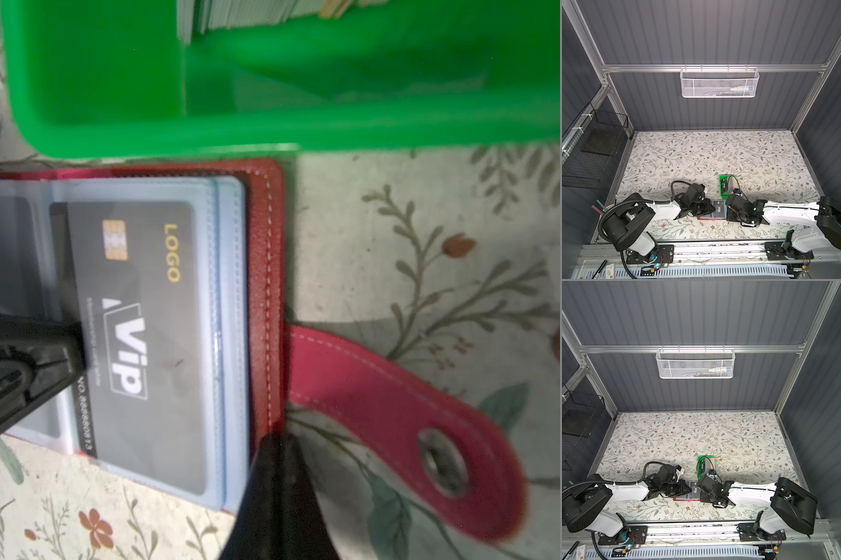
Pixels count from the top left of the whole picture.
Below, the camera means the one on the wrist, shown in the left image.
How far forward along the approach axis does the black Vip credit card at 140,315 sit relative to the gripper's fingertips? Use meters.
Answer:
0.019 m
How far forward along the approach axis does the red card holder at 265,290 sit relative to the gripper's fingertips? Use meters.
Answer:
0.011 m
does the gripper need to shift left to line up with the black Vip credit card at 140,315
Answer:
yes
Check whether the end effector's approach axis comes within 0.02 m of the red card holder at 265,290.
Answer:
no
